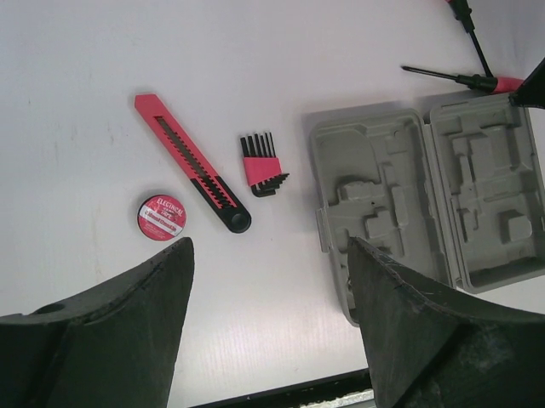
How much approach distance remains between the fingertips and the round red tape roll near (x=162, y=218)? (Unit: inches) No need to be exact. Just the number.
4
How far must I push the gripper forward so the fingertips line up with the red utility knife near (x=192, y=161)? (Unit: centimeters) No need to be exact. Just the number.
15
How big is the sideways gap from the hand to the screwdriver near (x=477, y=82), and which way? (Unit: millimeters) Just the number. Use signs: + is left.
-228
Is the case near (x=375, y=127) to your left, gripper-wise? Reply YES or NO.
NO.
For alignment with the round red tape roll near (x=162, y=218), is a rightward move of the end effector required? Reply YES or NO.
NO.
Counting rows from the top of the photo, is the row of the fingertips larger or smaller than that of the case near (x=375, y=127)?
Larger.
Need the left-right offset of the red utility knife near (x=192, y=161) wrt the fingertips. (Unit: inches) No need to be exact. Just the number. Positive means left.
3
